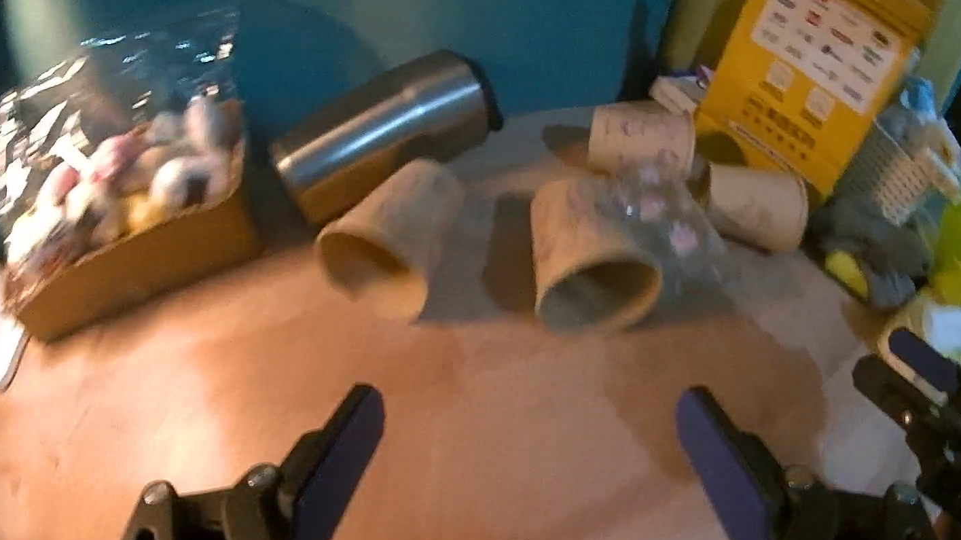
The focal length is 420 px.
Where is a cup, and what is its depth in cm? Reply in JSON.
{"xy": [402, 242], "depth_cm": 20.2}
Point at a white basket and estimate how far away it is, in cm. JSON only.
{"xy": [874, 162], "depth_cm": 31.2}
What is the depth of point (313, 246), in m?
0.259
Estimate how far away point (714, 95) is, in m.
0.335
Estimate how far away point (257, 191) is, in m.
0.281
